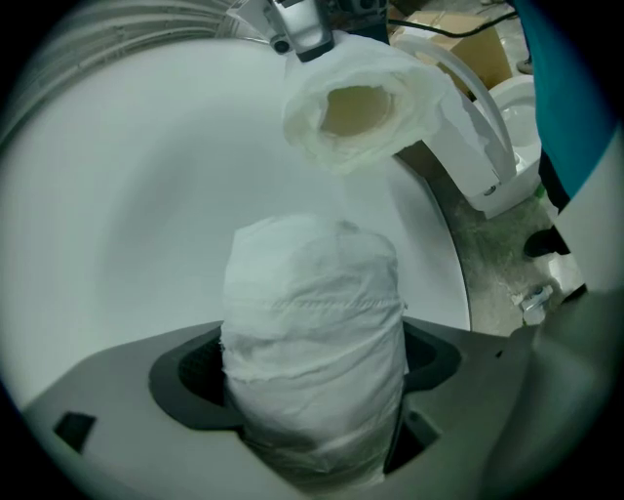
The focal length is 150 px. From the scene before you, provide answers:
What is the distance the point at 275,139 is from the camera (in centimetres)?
25.4

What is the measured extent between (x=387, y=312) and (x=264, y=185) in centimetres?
21.8

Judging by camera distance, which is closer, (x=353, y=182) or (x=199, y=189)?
(x=199, y=189)

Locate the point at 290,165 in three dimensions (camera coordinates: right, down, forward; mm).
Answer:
(-42, -147, 238)

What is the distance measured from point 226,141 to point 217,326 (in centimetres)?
29.8

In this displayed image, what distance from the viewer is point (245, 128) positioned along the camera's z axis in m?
0.24

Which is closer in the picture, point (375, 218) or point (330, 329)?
point (330, 329)

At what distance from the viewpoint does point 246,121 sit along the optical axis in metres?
0.25

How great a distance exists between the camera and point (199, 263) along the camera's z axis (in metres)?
0.14

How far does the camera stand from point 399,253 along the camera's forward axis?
0.26 m

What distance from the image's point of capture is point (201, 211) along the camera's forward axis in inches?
6.18

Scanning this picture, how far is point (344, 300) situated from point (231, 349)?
0.222 ft

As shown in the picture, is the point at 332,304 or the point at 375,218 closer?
the point at 332,304

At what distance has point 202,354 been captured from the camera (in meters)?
0.06

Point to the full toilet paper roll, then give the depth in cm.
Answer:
[313, 294], 6.8 cm

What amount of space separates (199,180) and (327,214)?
0.651 feet

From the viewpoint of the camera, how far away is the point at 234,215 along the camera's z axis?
0.17 m

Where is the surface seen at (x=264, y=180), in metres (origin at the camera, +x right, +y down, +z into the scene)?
(-0.075, -0.105, 0.208)
